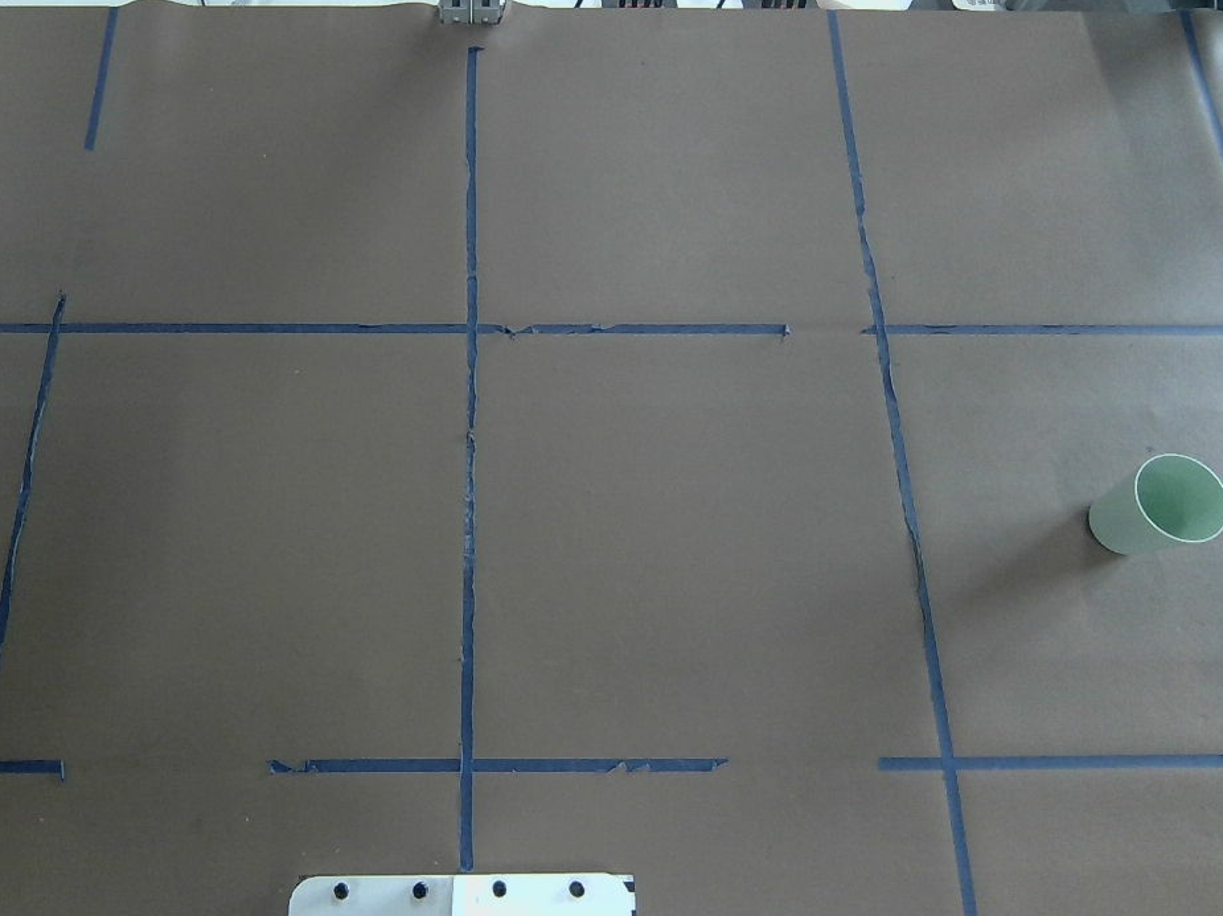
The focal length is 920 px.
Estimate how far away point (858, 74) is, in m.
1.012
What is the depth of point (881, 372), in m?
0.885
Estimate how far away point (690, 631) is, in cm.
79.4
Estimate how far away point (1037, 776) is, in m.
0.758
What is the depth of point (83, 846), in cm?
73.2
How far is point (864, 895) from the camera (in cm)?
72.4
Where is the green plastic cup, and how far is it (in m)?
(1173, 500), 0.800 m
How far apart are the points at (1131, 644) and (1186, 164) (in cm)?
53.6
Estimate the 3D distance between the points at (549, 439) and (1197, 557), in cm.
59.1
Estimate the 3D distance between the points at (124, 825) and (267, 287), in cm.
49.8
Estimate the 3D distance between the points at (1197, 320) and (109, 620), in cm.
107.0
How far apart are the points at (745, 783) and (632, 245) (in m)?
0.516
